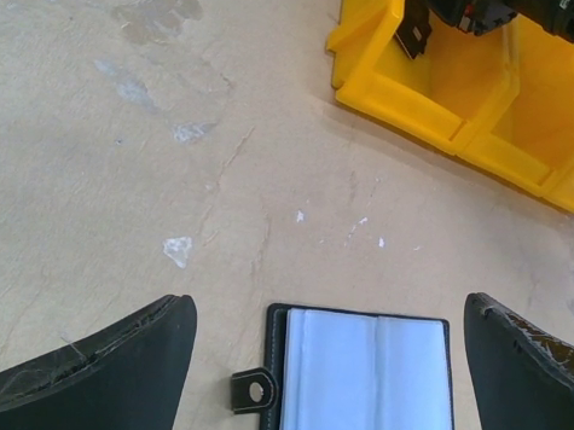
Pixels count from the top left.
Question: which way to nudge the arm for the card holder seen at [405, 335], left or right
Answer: right

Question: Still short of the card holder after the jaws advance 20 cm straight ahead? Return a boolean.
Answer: false

